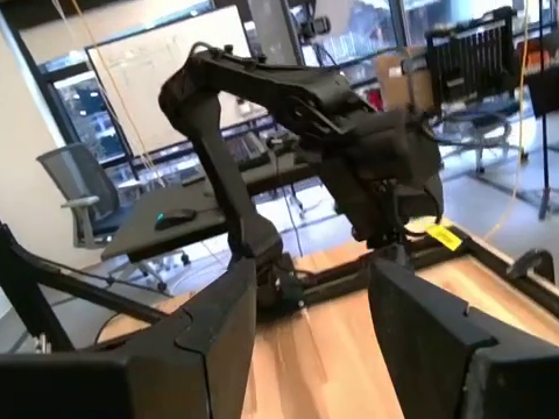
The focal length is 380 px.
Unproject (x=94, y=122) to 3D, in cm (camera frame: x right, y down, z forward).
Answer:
(-165.0, -77.5, 336.6)

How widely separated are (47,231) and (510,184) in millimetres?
3733

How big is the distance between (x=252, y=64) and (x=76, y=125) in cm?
344.9

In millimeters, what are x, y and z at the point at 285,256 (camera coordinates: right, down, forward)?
(13, 95, 762)

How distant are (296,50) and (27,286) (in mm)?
799

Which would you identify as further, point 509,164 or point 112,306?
point 509,164

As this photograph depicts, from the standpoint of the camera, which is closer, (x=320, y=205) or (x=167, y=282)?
(x=167, y=282)

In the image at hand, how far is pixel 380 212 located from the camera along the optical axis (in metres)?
0.418

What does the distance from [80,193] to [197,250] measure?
1.014 meters

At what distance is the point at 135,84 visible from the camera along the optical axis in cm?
294.7

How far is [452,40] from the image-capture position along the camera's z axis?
2.004 m

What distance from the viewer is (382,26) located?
3.367 metres

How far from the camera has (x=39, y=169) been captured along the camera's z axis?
311.9 cm

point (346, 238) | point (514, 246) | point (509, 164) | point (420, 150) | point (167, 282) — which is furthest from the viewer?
point (509, 164)

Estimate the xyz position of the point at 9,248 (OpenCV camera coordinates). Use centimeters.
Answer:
(-40.5, 5.9, 56.4)

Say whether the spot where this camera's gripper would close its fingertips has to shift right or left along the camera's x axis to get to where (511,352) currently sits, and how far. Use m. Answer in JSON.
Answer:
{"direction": "right", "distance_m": 0.024}

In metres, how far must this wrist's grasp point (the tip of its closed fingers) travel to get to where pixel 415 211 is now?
0.348

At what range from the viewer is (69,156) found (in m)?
2.730

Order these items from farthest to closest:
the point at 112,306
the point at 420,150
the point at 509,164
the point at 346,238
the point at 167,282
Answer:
the point at 509,164
the point at 167,282
the point at 346,238
the point at 112,306
the point at 420,150

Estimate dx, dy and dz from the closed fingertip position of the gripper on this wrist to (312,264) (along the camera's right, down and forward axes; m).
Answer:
(0.057, 0.095, 0.667)

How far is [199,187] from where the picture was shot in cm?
135.3

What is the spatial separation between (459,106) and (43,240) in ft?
10.950

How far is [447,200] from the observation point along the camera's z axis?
2.825 metres

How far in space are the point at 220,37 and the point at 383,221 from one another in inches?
116.32

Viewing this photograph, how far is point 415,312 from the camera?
2.97 inches

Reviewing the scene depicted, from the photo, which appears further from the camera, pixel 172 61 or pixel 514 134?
pixel 514 134

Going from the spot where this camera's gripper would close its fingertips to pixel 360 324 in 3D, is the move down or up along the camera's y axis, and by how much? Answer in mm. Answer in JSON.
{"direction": "down", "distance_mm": 160}
